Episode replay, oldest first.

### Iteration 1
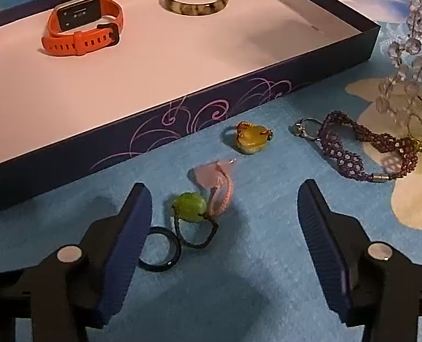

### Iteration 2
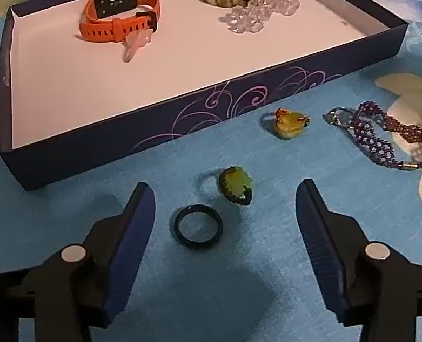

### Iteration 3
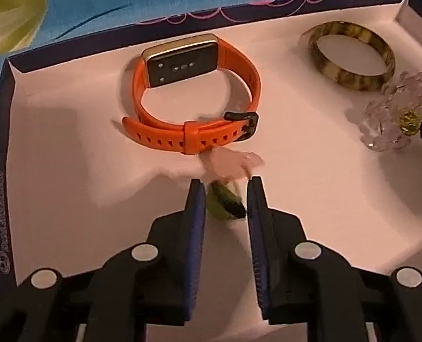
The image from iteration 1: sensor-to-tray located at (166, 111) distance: 16.5 cm
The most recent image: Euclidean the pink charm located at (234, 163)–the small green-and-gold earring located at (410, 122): 10.5 cm
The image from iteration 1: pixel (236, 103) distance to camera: 19.0 cm
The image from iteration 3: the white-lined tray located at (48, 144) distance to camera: 15.7 cm
